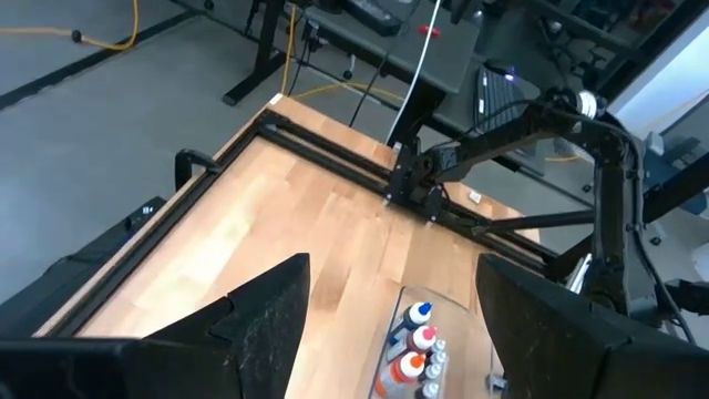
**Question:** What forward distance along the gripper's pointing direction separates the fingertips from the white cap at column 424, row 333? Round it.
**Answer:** 30 cm

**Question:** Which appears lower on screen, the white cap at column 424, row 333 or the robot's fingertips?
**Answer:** the white cap at column 424, row 333

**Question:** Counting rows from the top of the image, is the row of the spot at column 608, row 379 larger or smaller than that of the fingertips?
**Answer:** larger

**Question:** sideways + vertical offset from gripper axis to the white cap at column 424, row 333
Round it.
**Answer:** right: 8 cm, then down: 28 cm

